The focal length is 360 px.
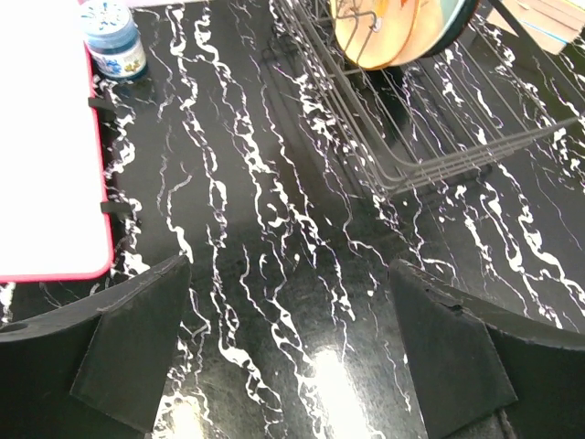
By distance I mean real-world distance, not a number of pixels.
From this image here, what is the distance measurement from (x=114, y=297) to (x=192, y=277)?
29.6 centimetres

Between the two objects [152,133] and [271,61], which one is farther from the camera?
[271,61]

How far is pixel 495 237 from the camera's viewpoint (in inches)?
17.30

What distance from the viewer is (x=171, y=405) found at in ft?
1.089

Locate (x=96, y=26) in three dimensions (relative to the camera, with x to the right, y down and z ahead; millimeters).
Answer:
(-235, -234, 419)

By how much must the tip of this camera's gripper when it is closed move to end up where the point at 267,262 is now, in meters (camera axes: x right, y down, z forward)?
(-0.028, 0.024, 0.248)

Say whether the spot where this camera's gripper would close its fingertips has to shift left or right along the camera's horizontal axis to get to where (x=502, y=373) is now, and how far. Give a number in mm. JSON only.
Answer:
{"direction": "right", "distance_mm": 43}

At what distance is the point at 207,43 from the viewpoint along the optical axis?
0.521m

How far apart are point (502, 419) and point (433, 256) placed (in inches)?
14.56

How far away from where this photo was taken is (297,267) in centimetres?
39.8

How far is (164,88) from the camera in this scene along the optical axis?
1.574ft

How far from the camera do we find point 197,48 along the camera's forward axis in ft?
1.688

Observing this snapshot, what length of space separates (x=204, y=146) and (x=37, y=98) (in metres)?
0.182

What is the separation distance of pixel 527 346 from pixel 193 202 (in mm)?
391

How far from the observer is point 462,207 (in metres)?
0.452

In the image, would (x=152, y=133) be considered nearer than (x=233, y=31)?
Yes

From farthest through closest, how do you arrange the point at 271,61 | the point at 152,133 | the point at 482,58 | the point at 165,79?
the point at 482,58
the point at 271,61
the point at 165,79
the point at 152,133

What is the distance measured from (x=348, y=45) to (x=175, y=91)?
25.6 centimetres

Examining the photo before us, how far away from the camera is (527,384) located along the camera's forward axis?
0.063m

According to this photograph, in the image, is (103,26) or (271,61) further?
(271,61)

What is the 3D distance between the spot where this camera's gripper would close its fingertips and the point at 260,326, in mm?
239

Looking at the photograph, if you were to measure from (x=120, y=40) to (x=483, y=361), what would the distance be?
0.504 metres

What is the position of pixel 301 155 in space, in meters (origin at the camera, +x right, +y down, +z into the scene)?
(0.009, -0.087, 0.458)

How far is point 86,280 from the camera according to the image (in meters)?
0.369

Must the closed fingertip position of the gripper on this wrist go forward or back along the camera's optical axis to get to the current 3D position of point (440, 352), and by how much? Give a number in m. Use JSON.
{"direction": "back", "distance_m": 0.050}

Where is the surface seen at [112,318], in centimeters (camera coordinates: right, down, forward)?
(-4.4, 2.3, 8.5)

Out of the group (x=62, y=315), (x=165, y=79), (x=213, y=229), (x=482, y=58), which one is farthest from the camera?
(x=482, y=58)
